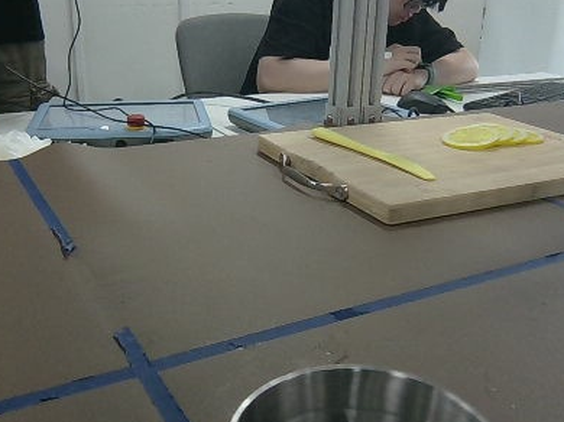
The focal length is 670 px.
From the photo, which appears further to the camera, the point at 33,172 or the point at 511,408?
the point at 33,172

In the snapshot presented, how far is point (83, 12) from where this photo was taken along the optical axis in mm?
2468

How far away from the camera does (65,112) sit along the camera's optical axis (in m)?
1.19

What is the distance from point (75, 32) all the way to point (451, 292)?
233.4cm

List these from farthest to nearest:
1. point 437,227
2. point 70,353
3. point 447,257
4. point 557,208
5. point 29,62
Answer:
point 29,62 → point 557,208 → point 437,227 → point 447,257 → point 70,353

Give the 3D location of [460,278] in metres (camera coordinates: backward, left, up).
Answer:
(-0.446, -0.118, -0.045)

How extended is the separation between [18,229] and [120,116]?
0.69 meters

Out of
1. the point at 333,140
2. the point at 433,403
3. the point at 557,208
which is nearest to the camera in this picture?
the point at 433,403

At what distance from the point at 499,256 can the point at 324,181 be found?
18.0 cm

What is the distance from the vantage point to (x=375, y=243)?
0.50m

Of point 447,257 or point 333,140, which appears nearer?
point 447,257

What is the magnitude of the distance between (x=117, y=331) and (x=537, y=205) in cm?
38.4

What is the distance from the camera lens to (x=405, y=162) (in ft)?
2.04

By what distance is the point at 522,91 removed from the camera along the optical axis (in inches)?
62.68

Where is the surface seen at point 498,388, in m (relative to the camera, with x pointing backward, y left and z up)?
(-0.333, -0.107, -0.087)

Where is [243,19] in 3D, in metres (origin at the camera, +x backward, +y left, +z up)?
(-2.025, 0.116, 0.579)

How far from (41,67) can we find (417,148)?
1.23 m

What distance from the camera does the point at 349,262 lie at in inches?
18.30

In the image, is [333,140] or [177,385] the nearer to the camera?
[177,385]

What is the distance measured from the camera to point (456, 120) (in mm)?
804

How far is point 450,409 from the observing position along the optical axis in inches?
10.15

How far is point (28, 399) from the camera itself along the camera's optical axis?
313 mm

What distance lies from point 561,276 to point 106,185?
0.38 metres
